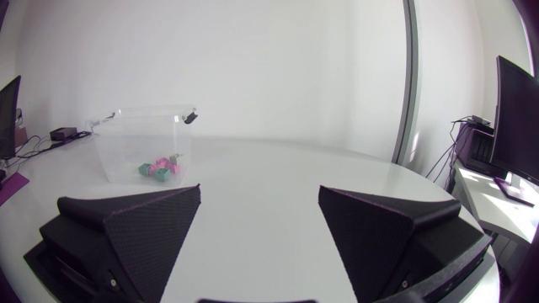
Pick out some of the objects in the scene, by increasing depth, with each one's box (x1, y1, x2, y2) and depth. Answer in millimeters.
1. clear plastic box: [88, 105, 196, 186], 370 mm
2. pink toy: [156, 157, 169, 168], 393 mm
3. teal toy: [138, 163, 152, 176], 397 mm
4. teal toy: [154, 168, 171, 182], 406 mm

